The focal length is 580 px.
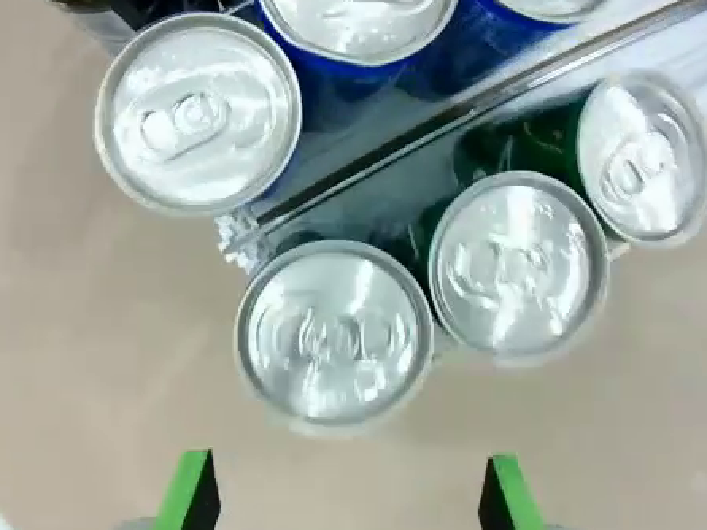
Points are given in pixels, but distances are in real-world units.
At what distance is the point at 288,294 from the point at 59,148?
7.62 inches

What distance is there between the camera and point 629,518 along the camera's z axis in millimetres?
326

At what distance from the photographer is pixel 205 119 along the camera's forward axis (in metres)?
0.135

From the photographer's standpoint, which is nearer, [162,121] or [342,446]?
[162,121]

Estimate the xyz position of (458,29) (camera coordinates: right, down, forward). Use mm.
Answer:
(32, -71, 161)

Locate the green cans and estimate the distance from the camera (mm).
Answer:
(336, 332), 147 mm

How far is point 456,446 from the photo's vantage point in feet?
1.003

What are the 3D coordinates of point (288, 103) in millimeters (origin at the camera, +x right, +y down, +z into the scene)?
(-16, -40, 136)

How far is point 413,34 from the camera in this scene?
0.137m

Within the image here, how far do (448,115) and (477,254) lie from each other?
149mm

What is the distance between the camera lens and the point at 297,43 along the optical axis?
0.441ft

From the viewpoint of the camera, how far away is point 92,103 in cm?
26.4

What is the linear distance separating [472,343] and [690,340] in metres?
0.241

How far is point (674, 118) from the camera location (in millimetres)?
148

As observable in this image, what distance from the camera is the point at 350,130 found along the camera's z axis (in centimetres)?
27.3

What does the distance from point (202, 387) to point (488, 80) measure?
218 mm

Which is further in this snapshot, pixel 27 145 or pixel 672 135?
pixel 27 145

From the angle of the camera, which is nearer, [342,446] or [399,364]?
[399,364]
